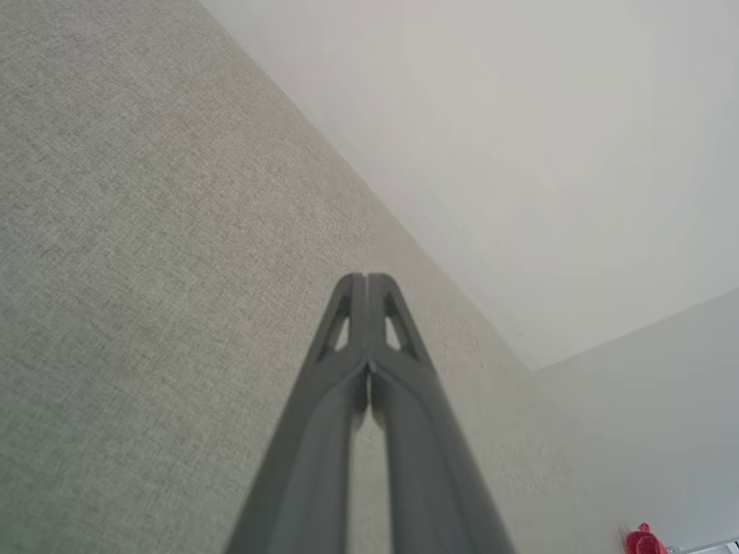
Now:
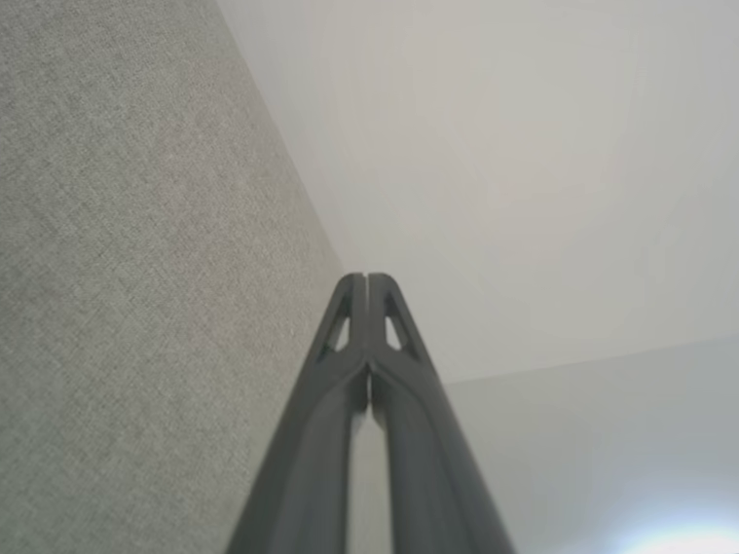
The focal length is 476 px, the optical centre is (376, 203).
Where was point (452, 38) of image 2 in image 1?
[478, 19]
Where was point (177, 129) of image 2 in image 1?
[253, 179]
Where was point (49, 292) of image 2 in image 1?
[190, 330]
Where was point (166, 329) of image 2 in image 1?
[287, 343]
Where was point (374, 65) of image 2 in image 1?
[413, 69]
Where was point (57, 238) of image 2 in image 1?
[185, 288]
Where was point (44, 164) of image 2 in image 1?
[161, 234]
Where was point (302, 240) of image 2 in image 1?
[388, 246]
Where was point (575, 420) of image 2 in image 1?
[734, 359]
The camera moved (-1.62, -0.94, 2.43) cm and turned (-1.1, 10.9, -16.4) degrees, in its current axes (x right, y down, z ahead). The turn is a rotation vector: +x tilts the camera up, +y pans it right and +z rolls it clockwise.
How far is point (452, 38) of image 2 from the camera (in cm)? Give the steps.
Match in image 1: (478, 19)
Lens distortion: small
With the camera's turn undone = (478, 19) rotated by (1.1, -10.9, 16.4) degrees = (435, 37)
Shift in x = 435 - 452 = -17 px
Pixels from centre = 435 - 376 = 59 px
Depth = (focal length × move right - pixels from centre × move ahead) / shift = (476 × (-1.62) - 59 × 2.43) / (-17) = (-771.12 - 143.37) / (-17) = -914.49 / (-17) = 53.8 cm
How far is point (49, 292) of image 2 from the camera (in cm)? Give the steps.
Match in image 1: (190, 330)
Lens distortion: small
With the camera's turn undone = (190, 330) rotated by (1.1, -10.9, 16.4) degrees = (46, 256)
Shift in y = 256 - 292 = -36 px
Pixels from centre = 256 - 203 = 53 px
Depth = (focal length × move down - pixels from centre × move ahead) / shift = (476 × (-0.94) - 53 × 2.43) / (-36) = (-447.44 - 128.79) / (-36) = -576.23 / (-36) = 16.0 cm
